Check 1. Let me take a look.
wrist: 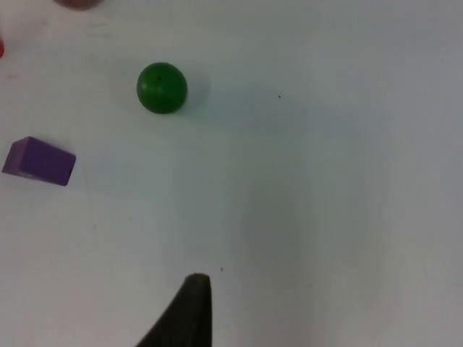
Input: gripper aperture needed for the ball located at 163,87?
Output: My estimate is 1.7 in.
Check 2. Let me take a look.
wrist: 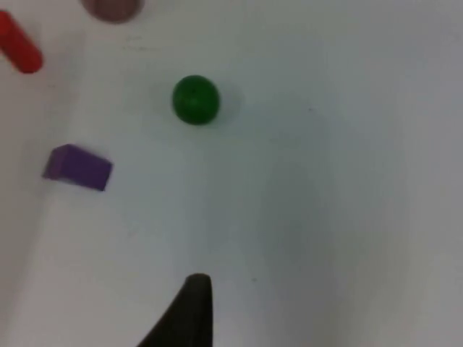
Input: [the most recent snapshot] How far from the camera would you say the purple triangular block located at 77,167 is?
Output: Depth: 15.0 in.
